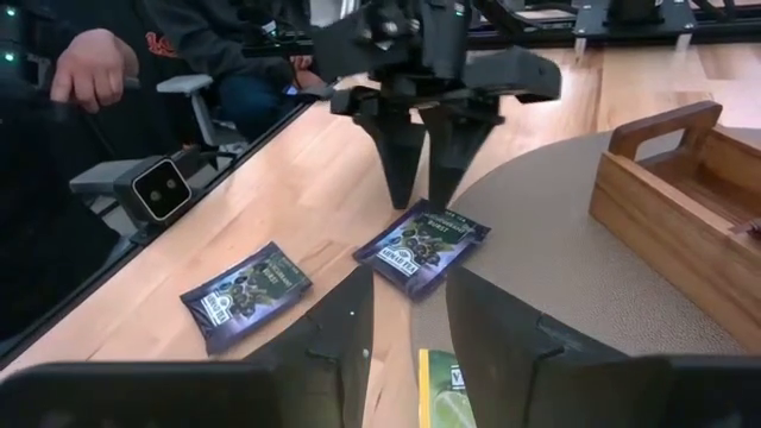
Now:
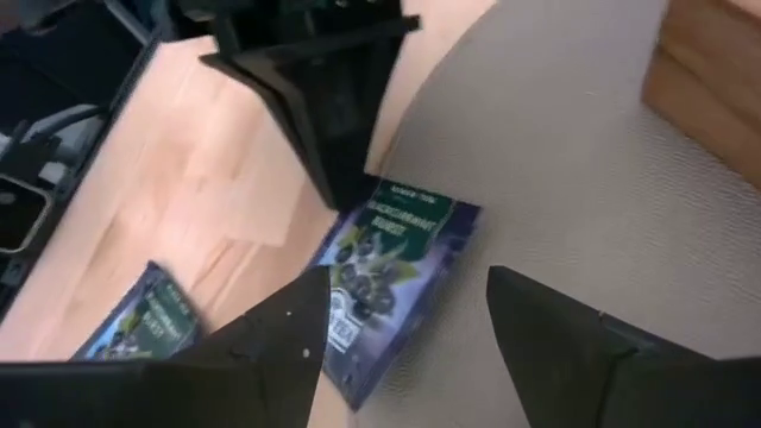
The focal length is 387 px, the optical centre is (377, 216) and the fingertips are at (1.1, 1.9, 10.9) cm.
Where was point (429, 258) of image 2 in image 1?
[460, 245]
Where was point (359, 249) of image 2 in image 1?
[419, 233]
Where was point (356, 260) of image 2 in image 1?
[417, 237]
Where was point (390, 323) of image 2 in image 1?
[436, 268]
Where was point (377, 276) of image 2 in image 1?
[430, 246]
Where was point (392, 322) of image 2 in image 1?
[437, 268]
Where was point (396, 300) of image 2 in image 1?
[440, 259]
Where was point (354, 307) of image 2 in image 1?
[415, 258]
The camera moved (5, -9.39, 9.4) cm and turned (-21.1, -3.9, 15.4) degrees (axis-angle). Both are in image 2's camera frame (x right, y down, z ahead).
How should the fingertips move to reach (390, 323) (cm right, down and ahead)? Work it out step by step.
Same point in image 1: (436, 268)
Lens distortion: small
Without the rotation = (436, 268) rotated by (21.1, 3.9, -15.4) degrees = (458, 103)
Disparity in y = 103 - 323 = -220 px
Pixels from centre = 103 - 216 = -113 px
Depth = (focal length * move down - pixels from centre * move ahead) / disparity = (387 * (-9.39) - (-113) * 9.4) / (-220) = (-3633.93 - (-1062.2)) / (-220) = -2571.73 / (-220) = 11.7 cm
Right of the camera = (x - centre x) * depth / focal length = (390 - 377) * 11.7 / 387 = 0.4 cm
Down from the camera = (y - centre y) * depth / focal length = (323 - 216) * 11.7 / 387 = 3.2 cm
Offset = (right, down, depth) - fingertips = (0.4, 3.2, 11.7) - (1.1, 1.9, 10.9) = (-0.7, 1.3, 0.8) cm
Is that point where the fingertips would close? maybe
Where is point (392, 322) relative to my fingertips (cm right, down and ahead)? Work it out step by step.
Same point in image 1: (437, 268)
Lens distortion: small
Without the rotation = (437, 268) rotated by (21.1, 3.9, -15.4) degrees = (459, 102)
Disparity in y = 102 - 322 = -220 px
Pixels from centre = 102 - 216 = -114 px
Depth = (focal length * move down - pixels from centre * move ahead) / disparity = (387 * (-9.39) - (-114) * 9.4) / (-220) = (-3633.93 - (-1071.6)) / (-220) = -2562.33 / (-220) = 11.6 cm
Right of the camera = (x - centre x) * depth / focal length = (392 - 377) * 11.6 / 387 = 0.4 cm
Down from the camera = (y - centre y) * depth / focal length = (322 - 216) * 11.6 / 387 = 3.2 cm
Offset = (right, down, depth) - fingertips = (0.4, 3.2, 11.6) - (1.1, 1.9, 10.9) = (-0.7, 1.3, 0.7) cm
Is that point where the fingertips would close? maybe
